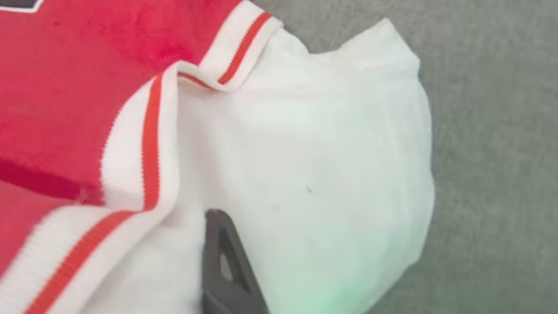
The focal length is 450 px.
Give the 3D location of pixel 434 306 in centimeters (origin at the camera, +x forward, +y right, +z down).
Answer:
(16.6, 5.4, 5.3)

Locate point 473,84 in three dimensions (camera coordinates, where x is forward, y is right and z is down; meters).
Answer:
(0.187, 0.072, -0.027)

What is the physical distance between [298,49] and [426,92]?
52 millimetres

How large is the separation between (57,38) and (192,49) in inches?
2.31

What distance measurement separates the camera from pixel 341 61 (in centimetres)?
17.8

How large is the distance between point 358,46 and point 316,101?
0.039 metres

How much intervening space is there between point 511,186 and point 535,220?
1.4cm

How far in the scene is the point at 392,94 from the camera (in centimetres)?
17.1

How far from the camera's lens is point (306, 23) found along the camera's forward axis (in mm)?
197

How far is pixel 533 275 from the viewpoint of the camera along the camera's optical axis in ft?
0.549

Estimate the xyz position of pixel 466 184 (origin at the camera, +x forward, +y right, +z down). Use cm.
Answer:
(17.7, 6.7, 1.0)

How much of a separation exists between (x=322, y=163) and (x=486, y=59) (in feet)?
0.282

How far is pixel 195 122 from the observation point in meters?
0.147

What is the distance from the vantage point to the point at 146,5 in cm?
17.4

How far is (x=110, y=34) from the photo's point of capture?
0.174m

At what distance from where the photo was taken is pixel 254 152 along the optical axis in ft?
0.479

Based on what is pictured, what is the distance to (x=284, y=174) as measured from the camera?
0.470ft

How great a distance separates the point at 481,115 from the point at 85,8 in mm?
161
